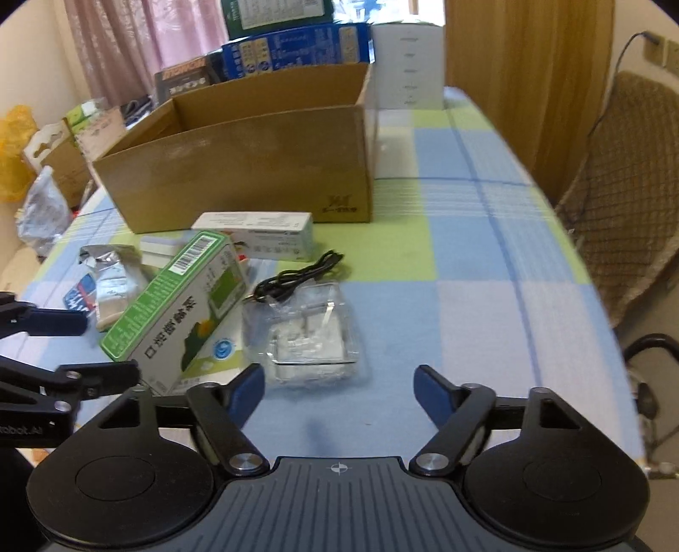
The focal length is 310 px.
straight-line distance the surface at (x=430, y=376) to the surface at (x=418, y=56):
0.57 metres.
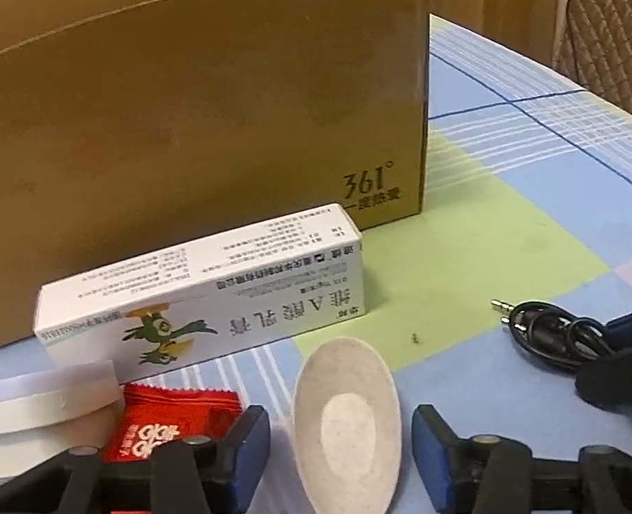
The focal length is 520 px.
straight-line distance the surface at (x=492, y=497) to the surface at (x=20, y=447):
0.12 metres.
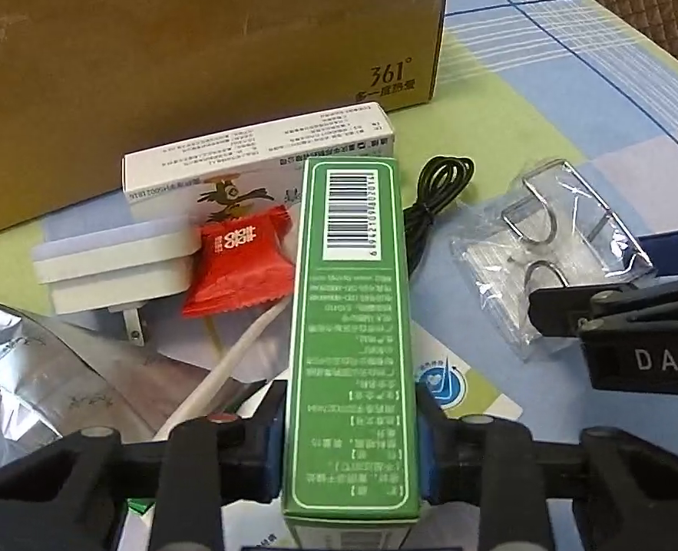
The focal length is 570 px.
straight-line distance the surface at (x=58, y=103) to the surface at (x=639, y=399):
0.28 metres.
